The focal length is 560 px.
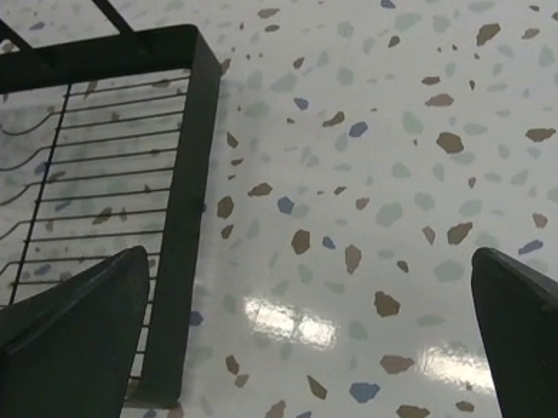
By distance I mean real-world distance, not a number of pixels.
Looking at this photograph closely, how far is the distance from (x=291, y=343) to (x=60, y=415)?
0.944 feet

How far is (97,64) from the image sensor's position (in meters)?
0.493

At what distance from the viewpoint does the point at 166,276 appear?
36.9 centimetres

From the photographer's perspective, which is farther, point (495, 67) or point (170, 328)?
point (495, 67)

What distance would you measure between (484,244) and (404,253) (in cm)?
5.3

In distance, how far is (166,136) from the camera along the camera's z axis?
49.2 centimetres

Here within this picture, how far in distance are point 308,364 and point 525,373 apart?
272 millimetres

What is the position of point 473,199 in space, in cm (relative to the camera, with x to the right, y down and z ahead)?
(13.4, -0.7, 37.9)

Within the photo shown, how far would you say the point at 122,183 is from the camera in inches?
19.19

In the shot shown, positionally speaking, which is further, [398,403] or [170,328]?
[170,328]

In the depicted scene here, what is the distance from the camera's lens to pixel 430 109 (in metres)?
0.419

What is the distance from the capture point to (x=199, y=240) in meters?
0.437

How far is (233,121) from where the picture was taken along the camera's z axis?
47.5cm

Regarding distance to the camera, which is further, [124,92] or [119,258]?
[124,92]

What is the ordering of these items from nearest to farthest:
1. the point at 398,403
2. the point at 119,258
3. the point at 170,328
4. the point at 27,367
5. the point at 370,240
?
the point at 27,367 → the point at 119,258 → the point at 398,403 → the point at 170,328 → the point at 370,240

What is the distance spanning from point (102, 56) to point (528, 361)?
1.487 ft

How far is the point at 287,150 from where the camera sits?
0.446m

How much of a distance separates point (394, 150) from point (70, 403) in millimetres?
342

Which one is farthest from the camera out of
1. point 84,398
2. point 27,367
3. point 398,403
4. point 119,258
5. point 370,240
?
point 370,240

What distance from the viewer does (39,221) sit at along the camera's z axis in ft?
1.640

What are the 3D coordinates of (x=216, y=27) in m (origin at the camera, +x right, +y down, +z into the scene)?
(-0.059, -0.171, 0.530)

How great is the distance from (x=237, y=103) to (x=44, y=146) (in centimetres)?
19.3

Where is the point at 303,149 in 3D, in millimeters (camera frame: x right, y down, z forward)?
(19, -47, 442)
